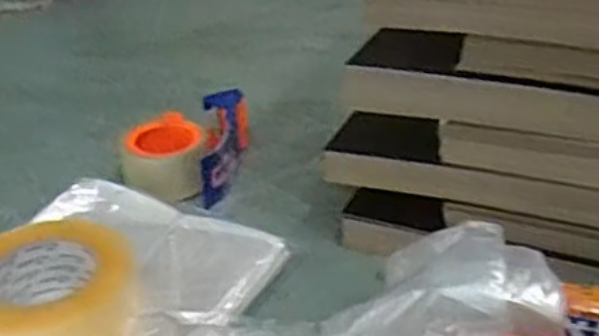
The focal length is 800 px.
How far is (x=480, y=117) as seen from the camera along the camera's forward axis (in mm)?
624

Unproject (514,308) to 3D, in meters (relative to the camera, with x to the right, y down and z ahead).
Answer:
(0.129, 0.085, 0.482)

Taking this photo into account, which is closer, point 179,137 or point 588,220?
point 588,220

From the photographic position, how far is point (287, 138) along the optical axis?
906mm

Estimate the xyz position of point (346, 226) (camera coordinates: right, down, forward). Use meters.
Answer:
(0.042, 0.054, 0.723)

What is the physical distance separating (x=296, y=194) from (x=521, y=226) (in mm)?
246

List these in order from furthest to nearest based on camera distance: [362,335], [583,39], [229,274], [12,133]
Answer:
1. [12,133]
2. [229,274]
3. [583,39]
4. [362,335]

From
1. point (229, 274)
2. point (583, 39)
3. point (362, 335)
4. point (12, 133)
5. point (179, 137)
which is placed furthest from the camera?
point (12, 133)

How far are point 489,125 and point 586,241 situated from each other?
0.411 feet

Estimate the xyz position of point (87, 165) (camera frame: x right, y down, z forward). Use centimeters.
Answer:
(-24.2, -0.2, 90.1)

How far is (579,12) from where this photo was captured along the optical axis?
1.898 feet

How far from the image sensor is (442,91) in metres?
0.622

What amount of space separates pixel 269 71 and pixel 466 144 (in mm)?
519

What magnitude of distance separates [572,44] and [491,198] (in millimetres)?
138

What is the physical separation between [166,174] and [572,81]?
1.242 ft

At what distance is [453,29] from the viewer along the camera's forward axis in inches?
23.66

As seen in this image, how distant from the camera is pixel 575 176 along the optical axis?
2.059 ft

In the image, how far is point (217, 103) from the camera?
33.81 inches

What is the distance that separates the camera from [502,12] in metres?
0.590

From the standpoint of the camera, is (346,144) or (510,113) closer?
(510,113)

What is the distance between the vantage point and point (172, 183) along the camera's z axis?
77.7 centimetres

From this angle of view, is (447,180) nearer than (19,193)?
Yes

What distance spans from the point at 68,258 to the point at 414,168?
293mm
